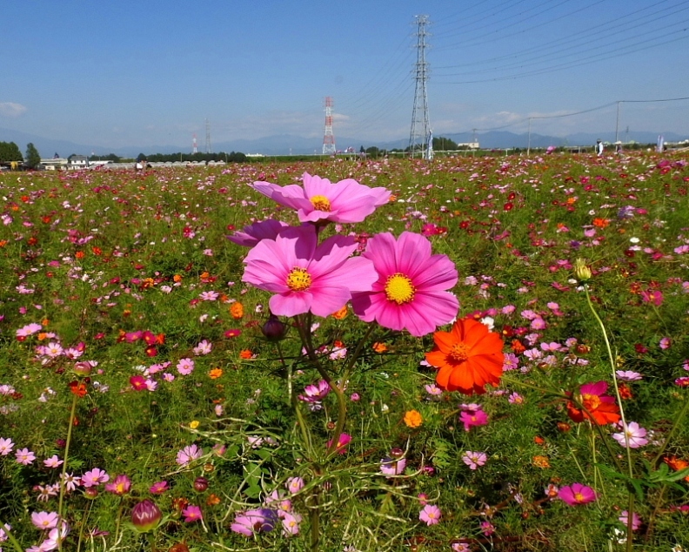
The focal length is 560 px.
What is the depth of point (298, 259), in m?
0.329
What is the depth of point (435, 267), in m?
0.342
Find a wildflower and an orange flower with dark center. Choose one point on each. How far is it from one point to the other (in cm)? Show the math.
Wildflower: at (326, 198), depth ~ 34.8 cm
Orange flower with dark center: at (467, 357), depth ~ 39.3 cm
Difference across the image ~ 14.2 cm
Depth difference = 39.3 - 34.8 = 4.5 cm
Distance = sqrt(difference across the image**2 + depth difference**2) = sqrt(14.2**2 + 4.5**2) = 14.9 cm
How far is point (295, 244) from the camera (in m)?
0.328
